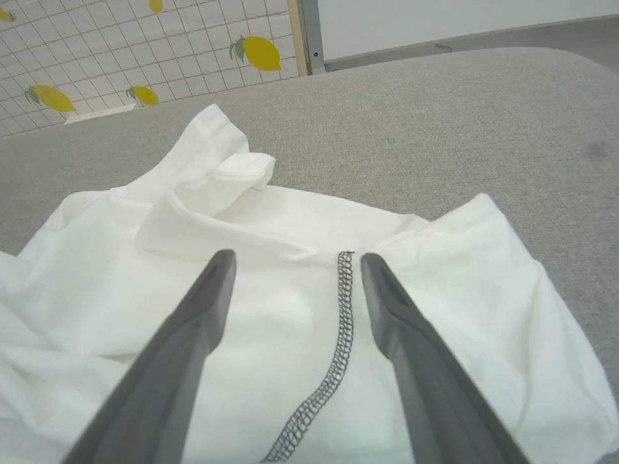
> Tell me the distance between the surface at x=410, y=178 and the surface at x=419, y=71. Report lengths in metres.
0.162 metres
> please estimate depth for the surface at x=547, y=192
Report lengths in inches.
8.4 inches
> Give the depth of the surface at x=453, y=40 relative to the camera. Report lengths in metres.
0.956 metres
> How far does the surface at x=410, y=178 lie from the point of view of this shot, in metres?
0.228 metres
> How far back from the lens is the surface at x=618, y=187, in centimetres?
21.4 centimetres
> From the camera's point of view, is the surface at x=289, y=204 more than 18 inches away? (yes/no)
No
